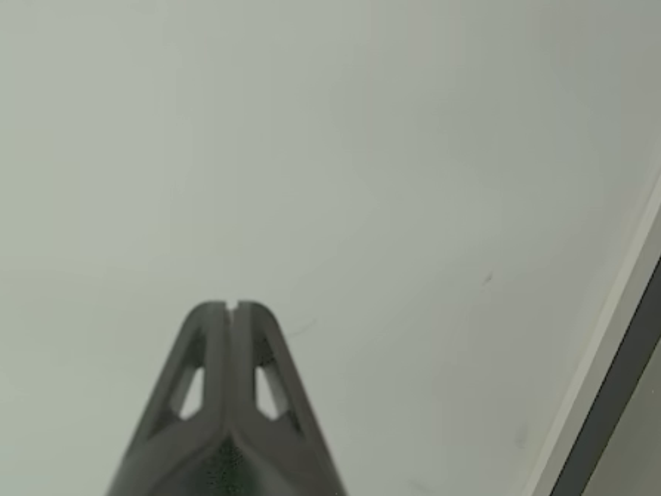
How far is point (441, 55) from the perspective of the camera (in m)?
0.589

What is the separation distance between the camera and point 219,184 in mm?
608

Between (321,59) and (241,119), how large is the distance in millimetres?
78

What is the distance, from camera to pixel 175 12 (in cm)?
53.4

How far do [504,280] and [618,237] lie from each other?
0.110 metres

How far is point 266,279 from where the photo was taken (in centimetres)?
66.2

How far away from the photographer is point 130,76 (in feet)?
1.807

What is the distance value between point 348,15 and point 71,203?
0.272m

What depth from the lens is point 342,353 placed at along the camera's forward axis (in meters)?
0.719

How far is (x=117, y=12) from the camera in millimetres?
526

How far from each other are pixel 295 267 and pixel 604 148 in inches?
11.27

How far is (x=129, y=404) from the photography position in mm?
686

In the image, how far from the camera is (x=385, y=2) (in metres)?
0.560

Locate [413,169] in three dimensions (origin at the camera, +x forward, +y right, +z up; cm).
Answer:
(63.5, 6.8, 6.7)

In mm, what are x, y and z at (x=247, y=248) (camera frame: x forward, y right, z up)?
(643, -76, 1)

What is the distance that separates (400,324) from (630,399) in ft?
0.927

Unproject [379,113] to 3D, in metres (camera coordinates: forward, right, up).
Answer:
(0.603, 0.037, 0.110)
